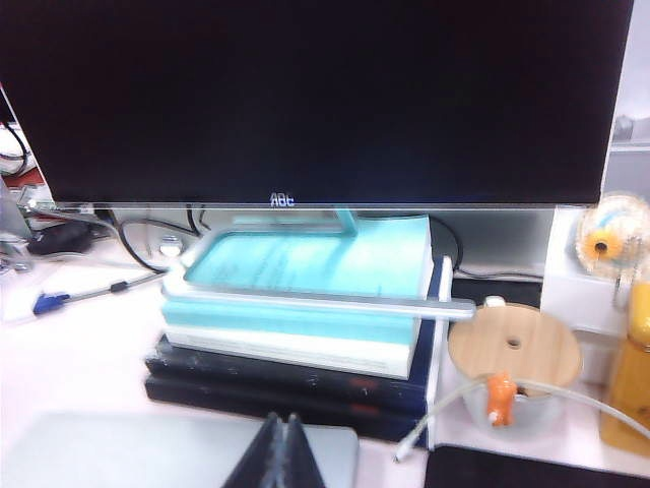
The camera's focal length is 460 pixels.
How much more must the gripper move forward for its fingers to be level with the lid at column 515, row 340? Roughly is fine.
about 23 cm
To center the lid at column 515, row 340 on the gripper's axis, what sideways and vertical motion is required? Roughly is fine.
right by 16 cm, down by 19 cm
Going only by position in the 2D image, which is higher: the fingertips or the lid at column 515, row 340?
the lid at column 515, row 340
